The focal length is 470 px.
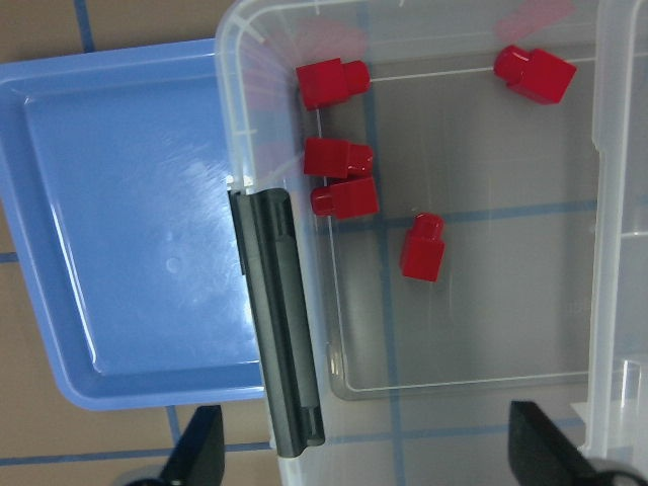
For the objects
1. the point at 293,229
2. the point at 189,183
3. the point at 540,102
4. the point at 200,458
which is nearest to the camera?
the point at 200,458

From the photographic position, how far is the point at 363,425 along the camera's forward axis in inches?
19.74

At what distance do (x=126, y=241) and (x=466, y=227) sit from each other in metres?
0.327

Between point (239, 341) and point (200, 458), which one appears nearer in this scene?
point (200, 458)

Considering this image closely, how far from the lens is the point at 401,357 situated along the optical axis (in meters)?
0.481

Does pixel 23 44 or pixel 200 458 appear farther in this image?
pixel 23 44

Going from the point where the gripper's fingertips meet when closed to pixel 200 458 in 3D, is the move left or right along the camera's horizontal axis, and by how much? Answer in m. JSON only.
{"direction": "left", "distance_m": 0.045}

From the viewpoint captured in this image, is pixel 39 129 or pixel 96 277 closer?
pixel 39 129

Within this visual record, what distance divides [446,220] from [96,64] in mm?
335

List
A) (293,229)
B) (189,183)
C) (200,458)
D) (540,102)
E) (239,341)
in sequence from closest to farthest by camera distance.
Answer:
(200,458) < (293,229) < (540,102) < (189,183) < (239,341)

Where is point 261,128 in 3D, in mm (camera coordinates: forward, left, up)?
(282, 39, 70)

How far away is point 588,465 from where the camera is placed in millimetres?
110

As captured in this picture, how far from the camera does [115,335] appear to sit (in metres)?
0.480

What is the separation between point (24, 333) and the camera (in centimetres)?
48.3

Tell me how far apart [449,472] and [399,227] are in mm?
282

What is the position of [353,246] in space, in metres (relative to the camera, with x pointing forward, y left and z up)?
(0.451, -0.026, -0.002)

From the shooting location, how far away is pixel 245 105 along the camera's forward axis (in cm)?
25.4

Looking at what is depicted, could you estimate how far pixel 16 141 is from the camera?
41.8 centimetres

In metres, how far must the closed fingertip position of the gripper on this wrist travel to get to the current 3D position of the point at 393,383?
0.344

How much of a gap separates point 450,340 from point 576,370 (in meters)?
0.135

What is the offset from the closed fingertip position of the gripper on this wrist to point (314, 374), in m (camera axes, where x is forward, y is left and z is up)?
(0.140, 0.020, -0.025)

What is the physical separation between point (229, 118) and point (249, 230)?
0.062 m

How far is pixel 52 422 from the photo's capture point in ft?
1.679

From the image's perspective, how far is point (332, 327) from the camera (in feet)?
1.553

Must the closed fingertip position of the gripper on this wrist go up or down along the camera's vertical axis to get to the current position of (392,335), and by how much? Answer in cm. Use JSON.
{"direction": "down", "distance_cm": 3.4}

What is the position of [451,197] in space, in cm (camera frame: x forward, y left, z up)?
(43.8, -11.6, 4.4)

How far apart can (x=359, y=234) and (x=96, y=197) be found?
0.251 meters
